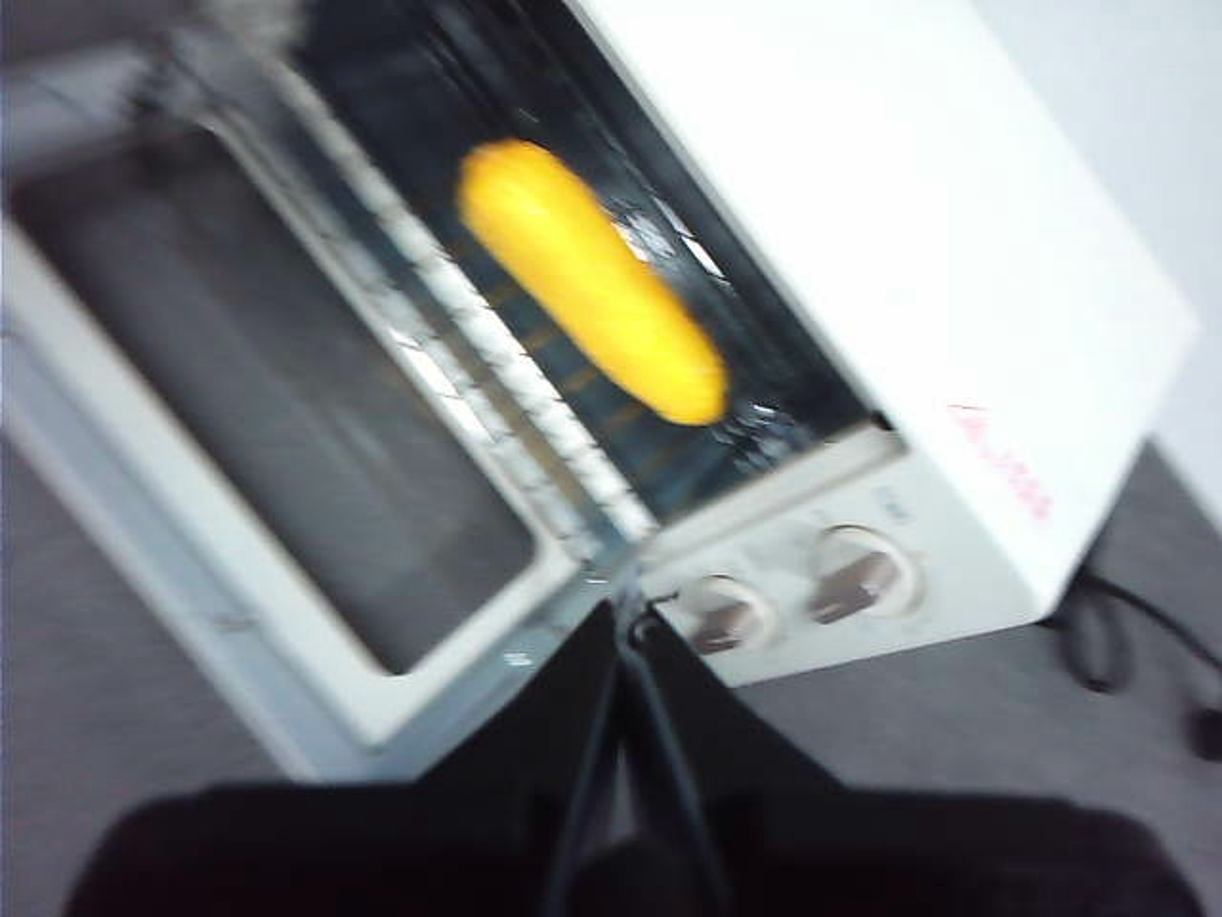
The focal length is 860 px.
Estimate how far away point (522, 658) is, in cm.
38.8
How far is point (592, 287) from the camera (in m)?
0.330
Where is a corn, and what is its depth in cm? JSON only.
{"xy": [594, 277], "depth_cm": 33.0}
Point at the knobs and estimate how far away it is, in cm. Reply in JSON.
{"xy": [858, 581], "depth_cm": 28.2}
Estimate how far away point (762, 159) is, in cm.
26.6
